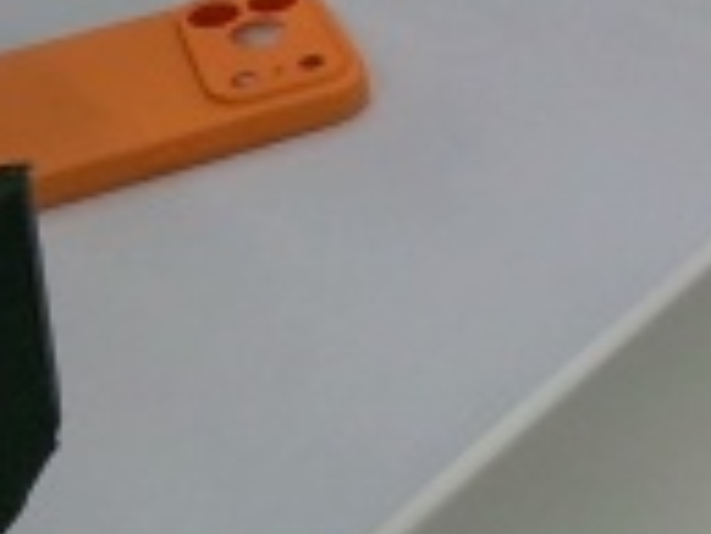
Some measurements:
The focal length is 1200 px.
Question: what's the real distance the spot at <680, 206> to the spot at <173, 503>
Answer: ~14.0 centimetres

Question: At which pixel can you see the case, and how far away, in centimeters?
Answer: <85, 112>, 34.9 centimetres

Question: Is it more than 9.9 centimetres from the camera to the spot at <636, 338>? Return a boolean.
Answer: True

